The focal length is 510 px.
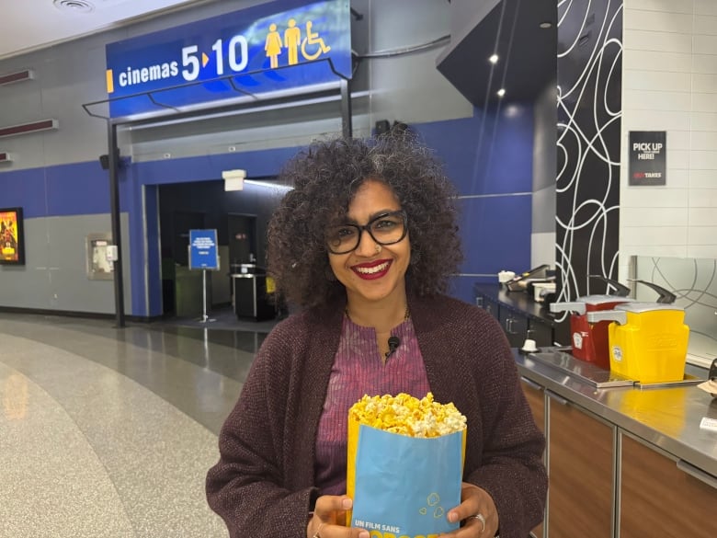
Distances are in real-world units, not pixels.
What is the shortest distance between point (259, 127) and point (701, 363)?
24.1 feet

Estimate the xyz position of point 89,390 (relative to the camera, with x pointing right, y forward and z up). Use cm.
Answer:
(-274, 519, -123)

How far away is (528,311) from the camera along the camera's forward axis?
3633mm

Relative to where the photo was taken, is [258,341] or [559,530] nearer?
[559,530]

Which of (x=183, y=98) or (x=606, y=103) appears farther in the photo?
(x=183, y=98)

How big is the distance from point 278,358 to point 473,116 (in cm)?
611

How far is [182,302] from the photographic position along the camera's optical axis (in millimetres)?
10391

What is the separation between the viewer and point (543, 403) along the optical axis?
2166mm

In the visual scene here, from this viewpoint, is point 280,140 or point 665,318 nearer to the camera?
point 665,318

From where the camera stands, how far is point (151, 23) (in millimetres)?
9234

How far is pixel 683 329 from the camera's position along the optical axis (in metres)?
1.90

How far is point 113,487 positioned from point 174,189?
810 centimetres

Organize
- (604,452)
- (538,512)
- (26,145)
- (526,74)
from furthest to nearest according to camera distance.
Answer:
1. (26,145)
2. (526,74)
3. (604,452)
4. (538,512)

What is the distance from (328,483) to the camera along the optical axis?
1.13m

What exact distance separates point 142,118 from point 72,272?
3585mm

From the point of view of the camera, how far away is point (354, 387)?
114 centimetres

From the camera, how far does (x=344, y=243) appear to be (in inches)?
46.0

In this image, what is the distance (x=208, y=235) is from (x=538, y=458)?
9.18m

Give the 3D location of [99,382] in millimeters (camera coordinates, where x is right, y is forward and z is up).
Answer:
(-2788, 5496, -1218)

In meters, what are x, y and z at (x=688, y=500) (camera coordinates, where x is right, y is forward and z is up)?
(0.89, 1.38, -0.62)

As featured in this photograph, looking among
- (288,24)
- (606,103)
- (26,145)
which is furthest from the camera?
(26,145)

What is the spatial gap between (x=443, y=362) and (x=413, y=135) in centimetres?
59

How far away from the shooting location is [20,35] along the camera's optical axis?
941 cm
